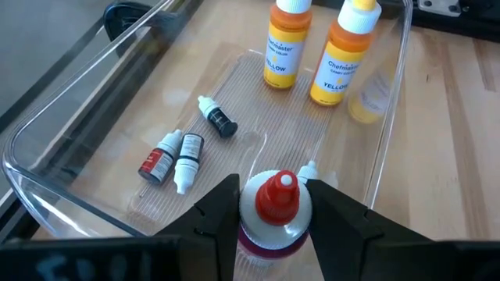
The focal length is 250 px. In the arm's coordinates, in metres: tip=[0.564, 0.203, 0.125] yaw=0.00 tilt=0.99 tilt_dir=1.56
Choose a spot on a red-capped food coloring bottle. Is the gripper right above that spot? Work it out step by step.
Red-capped food coloring bottle: pixel (269, 211)
Spot straight below the gripper: (275, 188)
Offset right in the picture ≈ -0.004 m
Offset up in the picture ≈ -0.018 m
Picture right, in the arm's axes = (cos(yaw), sin(yaw)) = (cos(0.00), sin(0.00)) = (1.000, 0.000)
Picture up, in the arm's axes = (-sin(yaw), cos(yaw)) = (0.000, 1.000)
Move = offset right × picture right + offset up × picture up = -0.004 × (1.000, 0.000) + (-0.018) × (0.000, 1.000) = (-0.004, -0.018) m
Goal = tip + move = (0.564, 0.203) + (-0.004, -0.018) = (0.560, 0.185) m
Distance to move = √((-0.004)² + (-0.018)²) = 0.018 m
Lined up (within 0.02 m)? 0.018 < 0.02, so yes
